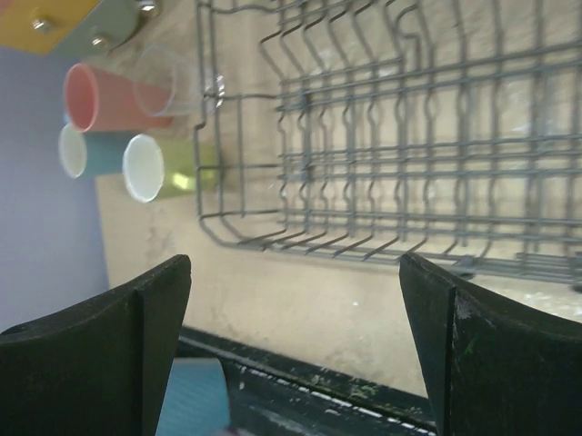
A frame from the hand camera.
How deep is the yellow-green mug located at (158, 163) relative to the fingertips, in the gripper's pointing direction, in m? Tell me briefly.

Around 0.265 meters to go.

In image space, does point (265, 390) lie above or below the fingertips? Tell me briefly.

Point (265, 390) appears below the fingertips in the image.

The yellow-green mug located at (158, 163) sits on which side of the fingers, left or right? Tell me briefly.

Left, judging by the image.

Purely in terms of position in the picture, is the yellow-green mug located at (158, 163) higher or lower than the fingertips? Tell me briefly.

In the picture, the yellow-green mug located at (158, 163) appears higher than the fingertips.

